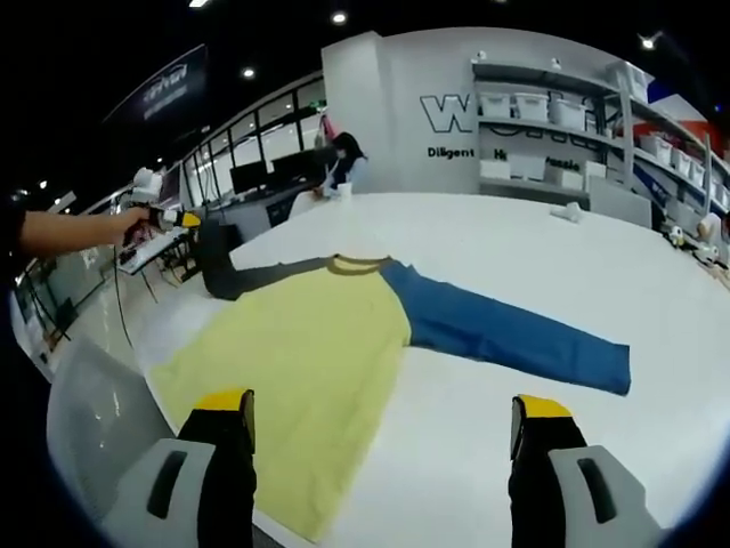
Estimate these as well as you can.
Query: depth from camera for the spot at pixel (299, 187)
(Unit: cm)
Result: 233 cm.
Query: how far away is the spot at pixel (477, 95) from the camera in this shot
(Unit: cm)
Result: 144 cm.
Query: what is distance of the spot at pixel (348, 370) to the camera
(Unit: cm)
Result: 26 cm.
Query: Could you estimate how far the spot at pixel (438, 183) is from the camera? (Unit: cm)
Result: 252 cm.
Query: Estimate depth: the spot at pixel (527, 324). (Unit: cm)
Result: 27 cm.
Query: Does the spot at pixel (479, 142) fall at a range of less than 500 cm from the camera? Yes or no?
Result: Yes.
Query: Work out how far the spot at pixel (348, 370) is from the spot at pixel (438, 183). (Unit: cm)
Result: 269 cm.
Query: Give me the direct distance from the spot at pixel (527, 324) to the spot at pixel (299, 187). (Unit: cm)
Result: 255 cm.
